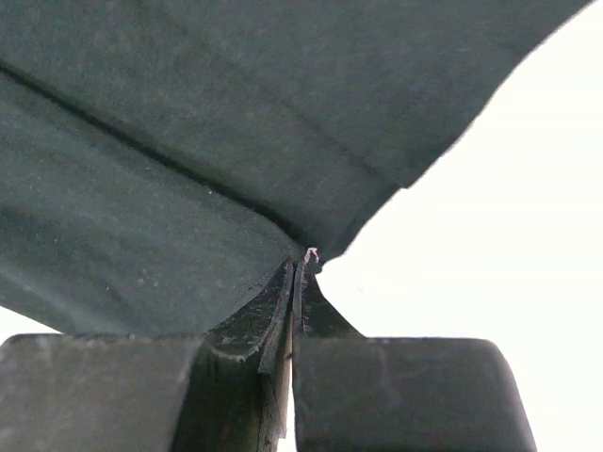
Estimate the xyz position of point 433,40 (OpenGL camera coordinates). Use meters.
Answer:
(0.044, 0.064, -0.128)

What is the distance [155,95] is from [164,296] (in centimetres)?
9.4

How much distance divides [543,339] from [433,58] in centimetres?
17.8

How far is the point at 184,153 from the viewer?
0.150 m

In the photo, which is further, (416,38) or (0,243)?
(0,243)

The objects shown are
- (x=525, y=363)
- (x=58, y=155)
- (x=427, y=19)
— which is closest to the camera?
(x=427, y=19)

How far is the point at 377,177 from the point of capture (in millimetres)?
155

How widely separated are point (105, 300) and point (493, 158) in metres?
0.191

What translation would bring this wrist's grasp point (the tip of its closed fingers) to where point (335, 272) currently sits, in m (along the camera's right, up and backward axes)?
(0.019, -0.006, -0.035)

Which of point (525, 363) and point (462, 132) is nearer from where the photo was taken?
point (462, 132)

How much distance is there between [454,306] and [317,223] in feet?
0.306

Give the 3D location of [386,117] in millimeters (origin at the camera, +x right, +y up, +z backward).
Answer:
(29, 40, -140)

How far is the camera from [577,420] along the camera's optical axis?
10.26 inches

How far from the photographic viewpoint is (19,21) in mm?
123

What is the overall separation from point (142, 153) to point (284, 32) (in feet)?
0.241

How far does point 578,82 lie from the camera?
0.141 metres

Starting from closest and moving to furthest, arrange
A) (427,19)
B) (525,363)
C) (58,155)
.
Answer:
(427,19) → (58,155) → (525,363)

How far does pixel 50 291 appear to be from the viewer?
17.7 cm

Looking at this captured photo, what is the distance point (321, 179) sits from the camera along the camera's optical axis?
15.5cm

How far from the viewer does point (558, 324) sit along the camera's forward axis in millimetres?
209

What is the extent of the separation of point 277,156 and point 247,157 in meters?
0.012

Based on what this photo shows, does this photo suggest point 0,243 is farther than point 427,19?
Yes

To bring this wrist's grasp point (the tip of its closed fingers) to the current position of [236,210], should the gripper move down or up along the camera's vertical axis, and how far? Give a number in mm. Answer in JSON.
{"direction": "up", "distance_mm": 24}

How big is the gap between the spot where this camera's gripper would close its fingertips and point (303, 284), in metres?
0.035

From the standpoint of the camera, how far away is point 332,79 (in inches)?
5.30

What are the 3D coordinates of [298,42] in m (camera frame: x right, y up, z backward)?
(-0.004, 0.064, -0.129)

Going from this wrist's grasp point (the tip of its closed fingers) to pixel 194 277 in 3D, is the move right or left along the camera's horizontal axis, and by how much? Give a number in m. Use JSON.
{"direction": "left", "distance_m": 0.049}
